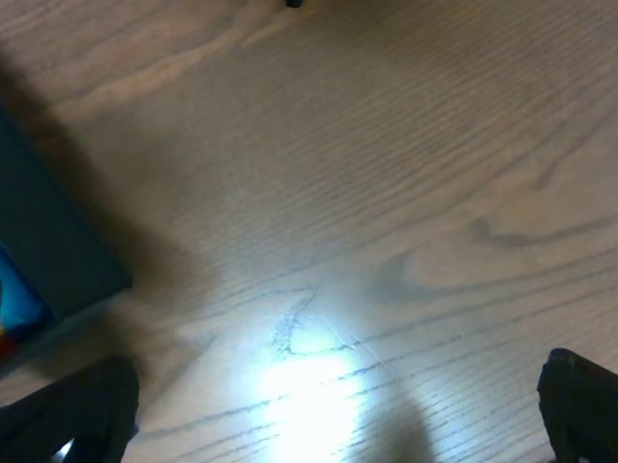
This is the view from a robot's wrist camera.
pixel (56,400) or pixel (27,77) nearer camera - pixel (56,400)
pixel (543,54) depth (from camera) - 27.6 centimetres
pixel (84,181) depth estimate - 31.7 centimetres
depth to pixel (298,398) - 32.2 centimetres
